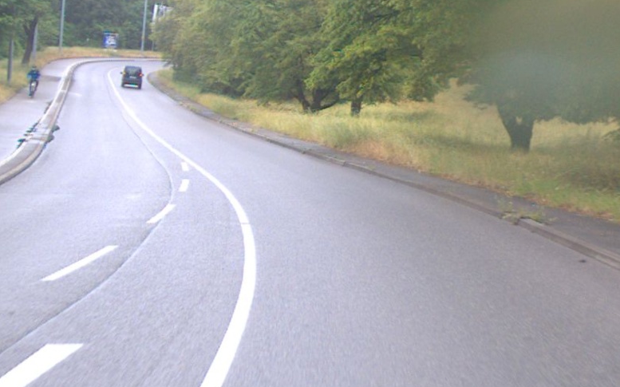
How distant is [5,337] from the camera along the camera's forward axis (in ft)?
30.3

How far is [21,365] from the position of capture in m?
8.26

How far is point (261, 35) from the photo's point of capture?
70.9 metres

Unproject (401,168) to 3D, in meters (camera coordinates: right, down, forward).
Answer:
(2.22, -0.57, 31.09)

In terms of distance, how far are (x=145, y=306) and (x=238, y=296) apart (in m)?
0.90

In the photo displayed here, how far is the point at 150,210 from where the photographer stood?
2052cm

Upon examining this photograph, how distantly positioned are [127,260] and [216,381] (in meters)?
6.38

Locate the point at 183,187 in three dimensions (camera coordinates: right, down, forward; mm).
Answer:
(-2391, -119, 24937)

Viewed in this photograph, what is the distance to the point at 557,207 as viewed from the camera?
66.4 feet

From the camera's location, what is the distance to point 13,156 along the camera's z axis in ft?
108

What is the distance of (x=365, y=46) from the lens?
36.9 meters

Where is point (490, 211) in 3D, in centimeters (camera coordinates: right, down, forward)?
(282, 28, 2007)

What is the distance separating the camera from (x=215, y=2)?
69.2m

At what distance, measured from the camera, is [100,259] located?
13987 mm
